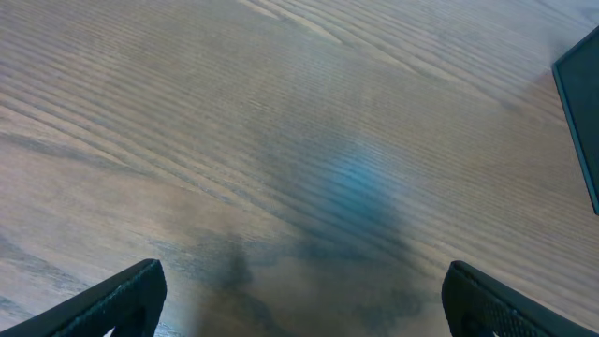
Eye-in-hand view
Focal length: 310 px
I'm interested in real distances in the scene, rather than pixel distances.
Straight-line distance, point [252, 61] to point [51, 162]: six inches.
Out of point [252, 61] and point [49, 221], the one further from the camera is point [252, 61].
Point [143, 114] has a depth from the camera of eight inches.
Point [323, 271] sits seven inches from the camera.
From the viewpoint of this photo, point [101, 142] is seven inches away.
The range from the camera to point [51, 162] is seven inches.
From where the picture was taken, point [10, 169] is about seven inches away.
